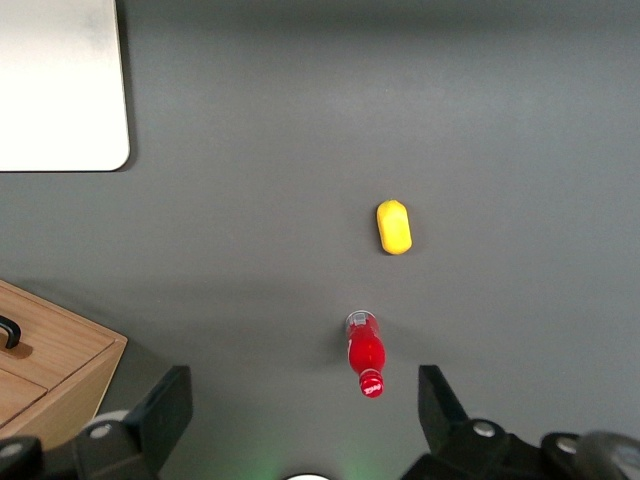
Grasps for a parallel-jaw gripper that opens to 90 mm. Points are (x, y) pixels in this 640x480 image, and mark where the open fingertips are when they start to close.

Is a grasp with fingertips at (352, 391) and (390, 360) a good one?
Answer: Yes

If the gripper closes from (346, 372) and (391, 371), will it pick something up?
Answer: Yes

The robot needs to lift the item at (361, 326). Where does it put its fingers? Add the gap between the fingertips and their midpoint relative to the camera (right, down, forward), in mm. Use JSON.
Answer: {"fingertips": [[349, 374], [387, 366]], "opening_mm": 49, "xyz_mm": [54, 163, 480]}

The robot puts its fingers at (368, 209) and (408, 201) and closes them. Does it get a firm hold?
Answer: Yes

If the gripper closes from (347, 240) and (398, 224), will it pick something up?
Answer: No

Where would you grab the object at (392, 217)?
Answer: [[371, 230], [411, 221]]

